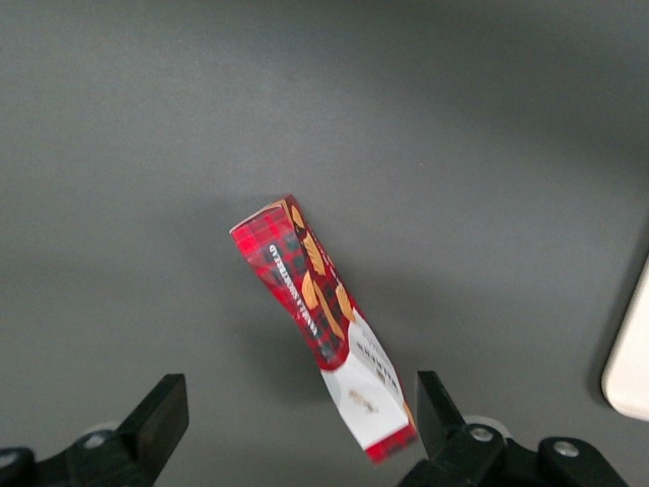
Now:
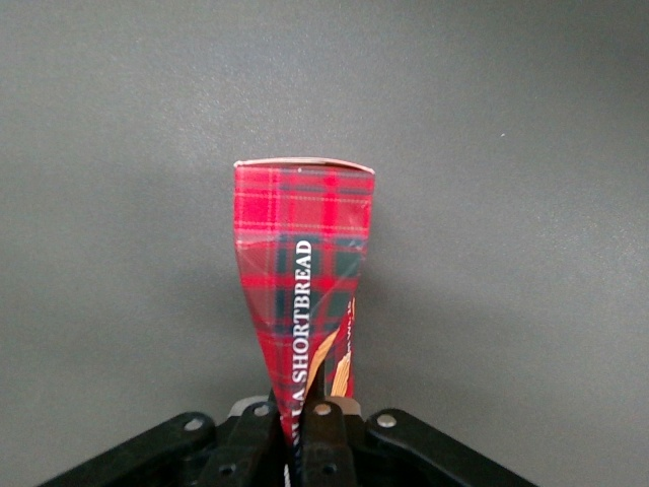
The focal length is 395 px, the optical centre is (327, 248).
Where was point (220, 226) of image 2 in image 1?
hidden
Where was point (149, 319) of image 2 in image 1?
[222, 286]
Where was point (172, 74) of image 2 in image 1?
[225, 146]
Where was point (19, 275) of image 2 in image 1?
[149, 266]
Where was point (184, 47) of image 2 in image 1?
[230, 130]
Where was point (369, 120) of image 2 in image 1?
[341, 162]
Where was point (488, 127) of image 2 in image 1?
[412, 160]
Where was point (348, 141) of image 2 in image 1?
[329, 176]
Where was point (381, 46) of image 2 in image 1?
[345, 118]
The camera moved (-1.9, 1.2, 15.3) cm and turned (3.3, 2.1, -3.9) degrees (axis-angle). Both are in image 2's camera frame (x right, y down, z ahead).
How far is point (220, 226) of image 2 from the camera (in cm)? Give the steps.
Match in image 1: hidden, so can't triangulate
Depth ≈ 21.2 cm
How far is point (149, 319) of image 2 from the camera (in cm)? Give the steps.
Match in image 1: (222, 286)
Lens distortion: small
Without the rotation = (222, 286) rotated by (-3.3, -2.1, 3.9) degrees = (202, 302)
Disparity in x = 202 - 149 = 53 px
Pixels from centre = 202 - 327 = -125 px
Depth = (focal length * move right - pixels from centre * move ahead) / disparity = (395 * (-1.9) - (-125) * 15.3) / 53 = (-750.5 - (-1912.5)) / 53 = 1162 / 53 = 21.9 cm
